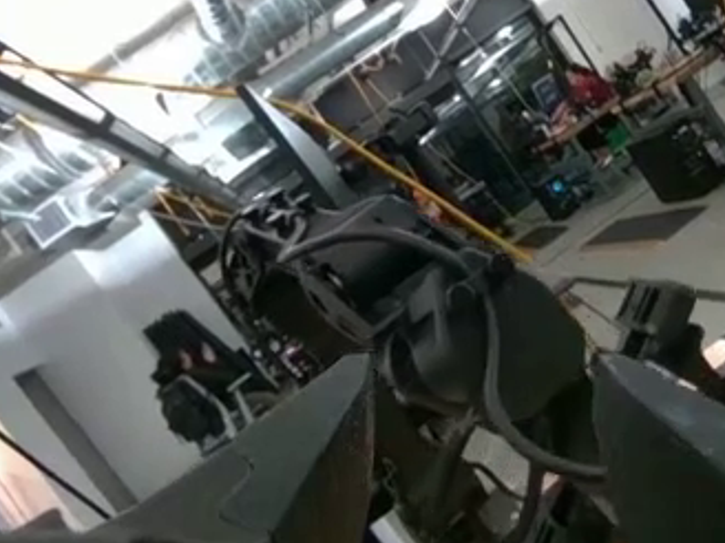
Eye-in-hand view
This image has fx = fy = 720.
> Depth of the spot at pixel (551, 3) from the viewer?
approximately 498 cm
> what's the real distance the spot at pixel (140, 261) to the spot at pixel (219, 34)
approximately 160 cm
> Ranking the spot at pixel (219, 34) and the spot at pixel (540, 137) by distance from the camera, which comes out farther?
the spot at pixel (540, 137)
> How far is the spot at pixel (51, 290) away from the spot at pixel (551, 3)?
approximately 395 cm
